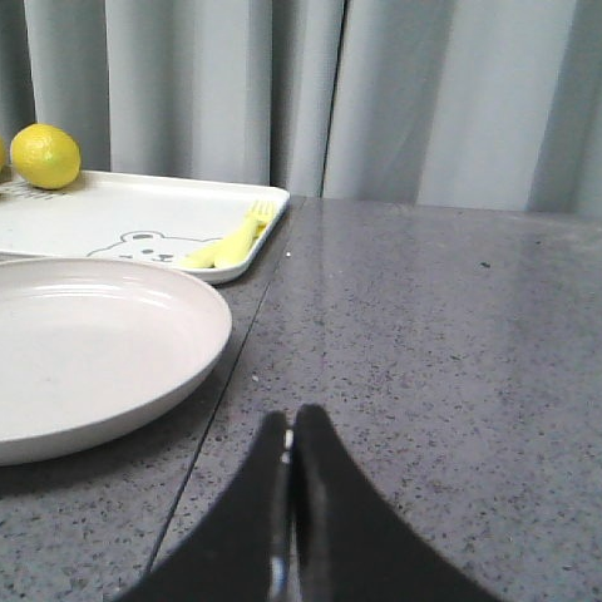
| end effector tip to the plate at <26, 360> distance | 256 millimeters |
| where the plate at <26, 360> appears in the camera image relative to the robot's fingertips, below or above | above |
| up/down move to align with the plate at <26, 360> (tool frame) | down 82 millimeters |
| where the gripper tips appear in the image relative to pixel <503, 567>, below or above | above |
